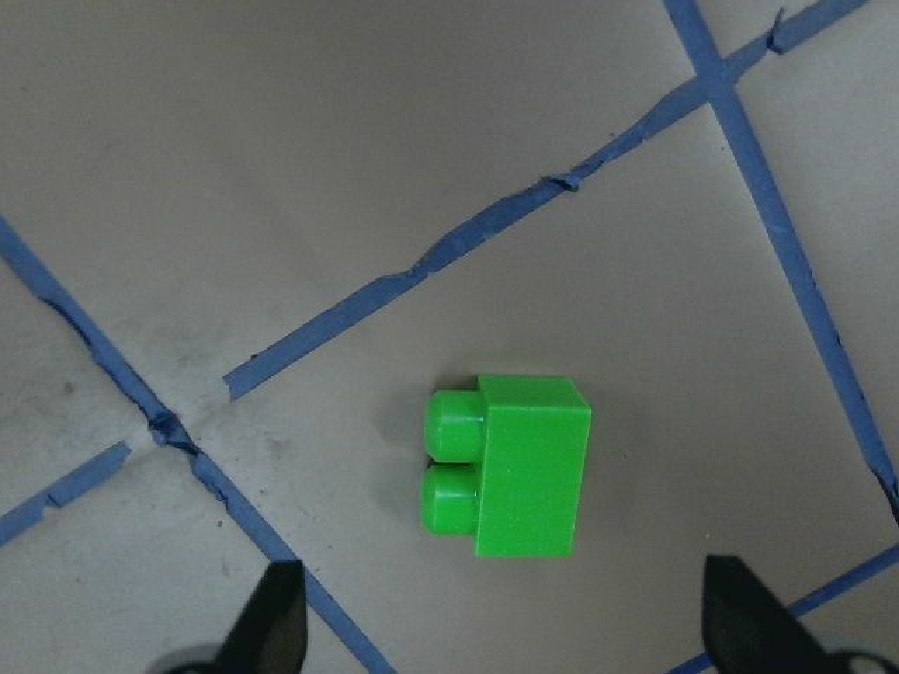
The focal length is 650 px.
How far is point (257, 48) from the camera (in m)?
0.212
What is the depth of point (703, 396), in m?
0.270
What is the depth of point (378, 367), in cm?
25.1
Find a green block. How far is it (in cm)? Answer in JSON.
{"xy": [507, 441], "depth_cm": 23.2}
